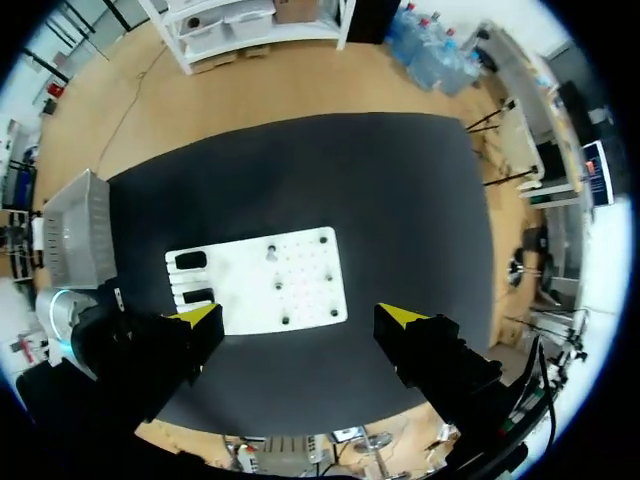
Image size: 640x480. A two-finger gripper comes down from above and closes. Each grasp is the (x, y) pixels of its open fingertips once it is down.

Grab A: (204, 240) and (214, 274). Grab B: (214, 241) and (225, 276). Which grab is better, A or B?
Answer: A

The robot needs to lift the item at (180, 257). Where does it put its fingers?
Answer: [[192, 245], [197, 273]]

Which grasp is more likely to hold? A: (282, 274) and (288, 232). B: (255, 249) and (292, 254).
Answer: B

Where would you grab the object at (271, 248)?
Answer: [[262, 252], [284, 253]]

